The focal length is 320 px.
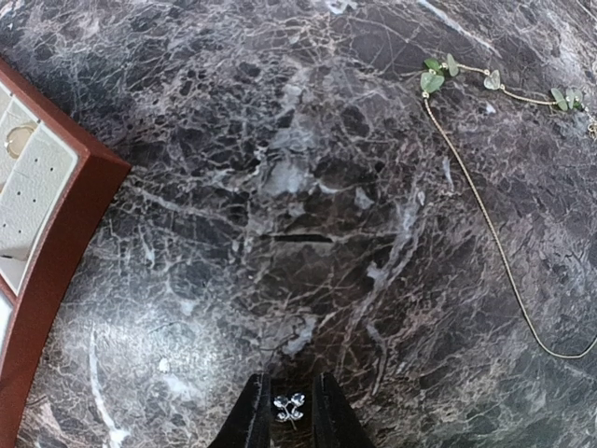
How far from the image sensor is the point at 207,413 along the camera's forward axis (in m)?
0.10

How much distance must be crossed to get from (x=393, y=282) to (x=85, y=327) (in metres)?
0.11

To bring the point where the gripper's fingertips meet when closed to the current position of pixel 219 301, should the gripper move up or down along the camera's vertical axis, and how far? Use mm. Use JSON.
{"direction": "up", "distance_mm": 28}

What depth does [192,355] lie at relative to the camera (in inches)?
3.84

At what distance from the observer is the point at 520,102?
0.09 meters

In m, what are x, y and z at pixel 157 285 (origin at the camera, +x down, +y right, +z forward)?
(0.020, -0.044, 0.098)

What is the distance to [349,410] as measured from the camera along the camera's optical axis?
2.78 inches

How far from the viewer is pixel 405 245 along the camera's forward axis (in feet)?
0.31

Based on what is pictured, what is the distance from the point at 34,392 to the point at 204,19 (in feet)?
0.58

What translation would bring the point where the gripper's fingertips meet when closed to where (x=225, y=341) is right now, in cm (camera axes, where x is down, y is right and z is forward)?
(-1.4, -2.1, 0.4)

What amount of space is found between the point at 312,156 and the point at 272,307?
0.05 metres

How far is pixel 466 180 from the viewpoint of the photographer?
0.09 m

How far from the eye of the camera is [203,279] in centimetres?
9.8

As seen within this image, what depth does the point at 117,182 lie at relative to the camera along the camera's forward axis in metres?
0.10

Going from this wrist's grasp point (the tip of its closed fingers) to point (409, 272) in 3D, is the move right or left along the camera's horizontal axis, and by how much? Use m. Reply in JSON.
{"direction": "right", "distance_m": 0.037}

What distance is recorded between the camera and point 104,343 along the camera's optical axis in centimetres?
9.9

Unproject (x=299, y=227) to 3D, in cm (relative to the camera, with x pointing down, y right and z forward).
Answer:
(0.1, 0.3, 9.7)

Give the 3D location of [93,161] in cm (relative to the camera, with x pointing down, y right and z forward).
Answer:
(-1.8, -5.6, 7.9)

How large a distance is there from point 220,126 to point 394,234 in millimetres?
65

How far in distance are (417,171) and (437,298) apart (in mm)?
41

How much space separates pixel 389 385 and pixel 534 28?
0.16 metres

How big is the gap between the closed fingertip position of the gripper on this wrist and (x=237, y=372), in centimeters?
1.8
